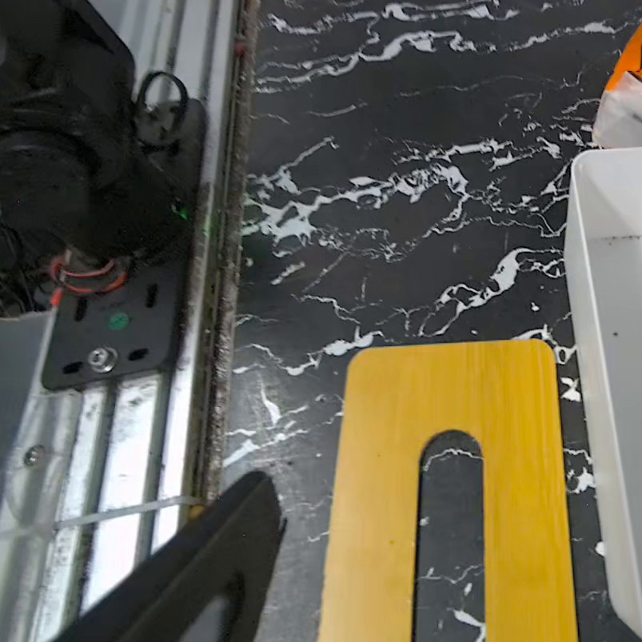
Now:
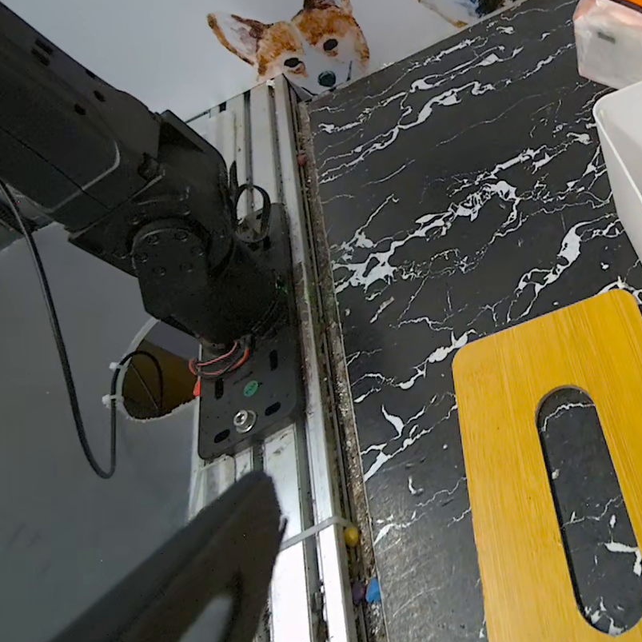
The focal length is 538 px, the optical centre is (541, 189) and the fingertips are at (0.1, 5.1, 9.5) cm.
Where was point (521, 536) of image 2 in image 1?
[372, 579]
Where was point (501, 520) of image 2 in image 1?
[357, 557]
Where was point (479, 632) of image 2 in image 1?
out of view
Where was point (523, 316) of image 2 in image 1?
[436, 335]
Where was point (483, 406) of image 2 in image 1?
[369, 425]
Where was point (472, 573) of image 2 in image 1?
[313, 602]
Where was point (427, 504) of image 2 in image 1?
[285, 514]
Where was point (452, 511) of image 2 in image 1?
[308, 529]
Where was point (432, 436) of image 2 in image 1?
[308, 439]
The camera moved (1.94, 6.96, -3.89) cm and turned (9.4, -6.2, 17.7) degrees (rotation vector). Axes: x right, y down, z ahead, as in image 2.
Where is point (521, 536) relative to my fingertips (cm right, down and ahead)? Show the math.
In image 1: (372, 579)
Lens distortion: small
With the camera's turn undone = (372, 579) rotated by (-9.4, 6.2, -17.7) degrees = (569, 754)
Parallax in y = 754 - 536 = 218 px
Pixels from centre = 754 - 189 = 565 px
Depth = (focal length · move down - pixels from centre · move ahead) / parallax = (538 · 6.96 - 565 · (-3.89)) / 218 = (3744.48 - (-2197.85)) / 218 = 5942.33 / 218 = 27.3 cm
Right of the camera ≈ -1.0 cm
Down from the camera ≈ 16.5 cm
Offset = (right, down, depth) - fingertips = (-1.0, 16.5, 27.3) - (0.1, 5.1, 9.5) = (-1.1, 11.4, 17.8) cm
Between the fingers? no
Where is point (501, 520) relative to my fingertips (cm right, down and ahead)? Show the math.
In image 1: (357, 557)
Lens distortion: small
With the camera's turn undone = (357, 557) rotated by (-9.4, 6.2, -17.7) degrees = (546, 730)
Parallax in y = 730 - 520 = 210 px
Pixels from centre = 730 - 189 = 541 px
Depth = (focal length · move down - pixels from centre · move ahead) / parallax = (538 · 6.96 - 541 · (-3.89)) / 210 = (3744.48 - (-2104.49)) / 210 = 5848.97 / 210 = 27.9 cm
Right of the camera ≈ -2.0 cm
Down from the camera ≈ 16.1 cm
Offset = (right, down, depth) - fingertips = (-2.0, 16.1, 27.9) - (0.1, 5.1, 9.5) = (-2.1, 11.0, 18.4) cm
Between the fingers? no
